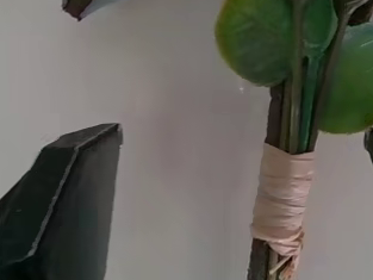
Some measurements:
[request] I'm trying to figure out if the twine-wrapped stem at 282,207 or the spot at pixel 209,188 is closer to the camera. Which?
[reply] the twine-wrapped stem at 282,207
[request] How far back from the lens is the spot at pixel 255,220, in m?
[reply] around 0.120 m
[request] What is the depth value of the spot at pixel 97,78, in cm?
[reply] around 15.5 cm
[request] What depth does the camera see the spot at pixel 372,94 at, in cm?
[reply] around 11.5 cm
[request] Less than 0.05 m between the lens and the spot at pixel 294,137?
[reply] no
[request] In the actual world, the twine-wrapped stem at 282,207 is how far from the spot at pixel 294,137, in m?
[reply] around 0.017 m
